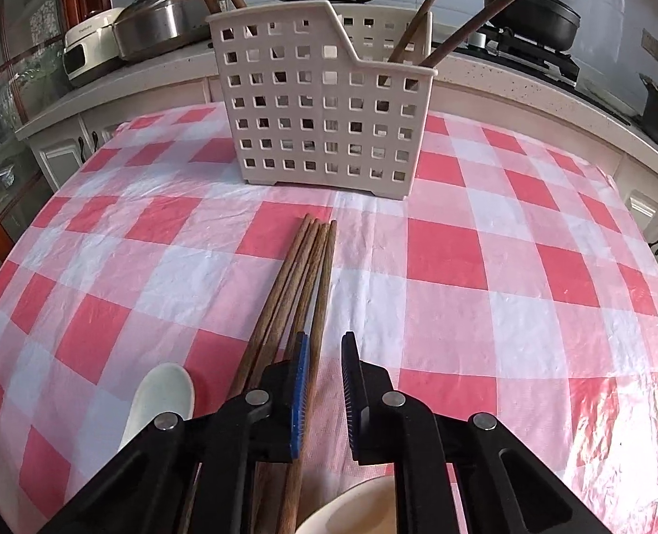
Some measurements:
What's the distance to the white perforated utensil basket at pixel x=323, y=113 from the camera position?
about 18.1 cm
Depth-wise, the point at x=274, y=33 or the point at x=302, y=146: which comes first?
the point at x=274, y=33
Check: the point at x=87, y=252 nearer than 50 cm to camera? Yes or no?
yes
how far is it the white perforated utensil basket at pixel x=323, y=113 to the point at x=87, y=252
about 23.1 cm
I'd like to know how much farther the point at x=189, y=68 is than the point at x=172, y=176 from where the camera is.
about 7.9 cm
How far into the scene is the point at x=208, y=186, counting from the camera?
about 24.5 cm
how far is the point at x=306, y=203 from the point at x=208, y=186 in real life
about 9.7 cm
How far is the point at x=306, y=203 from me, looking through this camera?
about 22.4 cm
